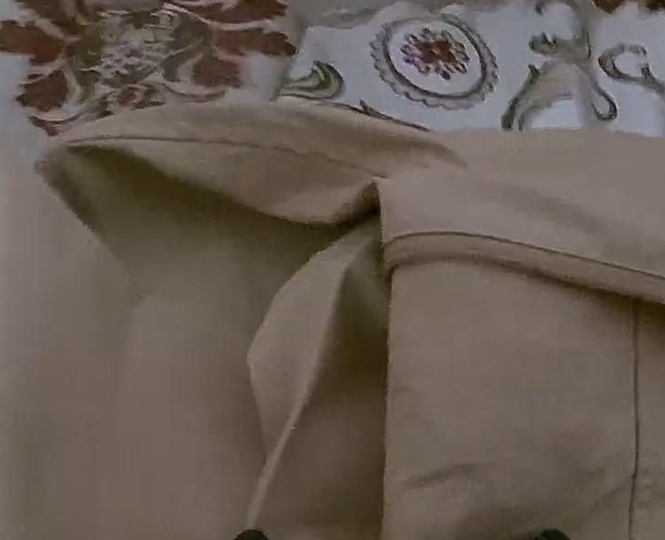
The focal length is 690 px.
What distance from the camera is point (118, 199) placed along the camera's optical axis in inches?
8.32

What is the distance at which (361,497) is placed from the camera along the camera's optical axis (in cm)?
15.3

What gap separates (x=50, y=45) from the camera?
29.0 centimetres

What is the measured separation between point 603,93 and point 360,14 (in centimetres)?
14.1

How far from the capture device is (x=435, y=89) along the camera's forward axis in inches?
11.83

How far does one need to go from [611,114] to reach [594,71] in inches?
1.42

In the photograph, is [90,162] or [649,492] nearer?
[649,492]

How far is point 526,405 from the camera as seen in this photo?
0.458ft

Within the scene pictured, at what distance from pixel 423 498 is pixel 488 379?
0.093 feet

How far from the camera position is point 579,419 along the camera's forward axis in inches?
5.53

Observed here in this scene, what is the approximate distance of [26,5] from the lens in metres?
0.29

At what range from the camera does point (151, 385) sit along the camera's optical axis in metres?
0.17

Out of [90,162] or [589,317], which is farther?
[90,162]

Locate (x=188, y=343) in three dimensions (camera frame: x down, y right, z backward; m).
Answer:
(0.019, -0.040, -0.186)

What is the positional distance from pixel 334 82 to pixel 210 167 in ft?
0.37

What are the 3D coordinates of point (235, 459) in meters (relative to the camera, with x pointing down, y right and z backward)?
(0.046, -0.024, -0.164)

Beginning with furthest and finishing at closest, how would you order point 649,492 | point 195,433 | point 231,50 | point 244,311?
point 231,50 → point 244,311 → point 195,433 → point 649,492

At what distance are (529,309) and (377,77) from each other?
0.19 m

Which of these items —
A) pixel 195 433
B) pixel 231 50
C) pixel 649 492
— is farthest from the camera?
pixel 231 50

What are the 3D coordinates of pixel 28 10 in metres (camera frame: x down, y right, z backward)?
(-0.130, -0.147, -0.293)

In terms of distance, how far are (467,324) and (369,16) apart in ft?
0.85

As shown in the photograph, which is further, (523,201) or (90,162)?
(90,162)

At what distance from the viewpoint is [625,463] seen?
0.463 ft
